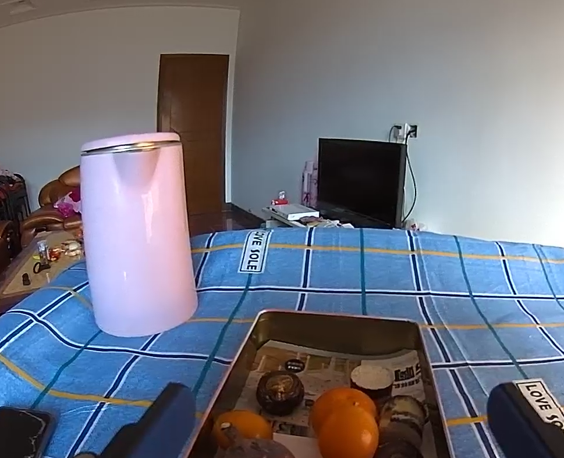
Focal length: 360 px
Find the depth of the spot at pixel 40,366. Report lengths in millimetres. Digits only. 282
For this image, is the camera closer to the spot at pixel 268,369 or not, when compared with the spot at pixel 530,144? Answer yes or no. Yes
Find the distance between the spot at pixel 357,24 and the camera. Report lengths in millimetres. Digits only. 2077
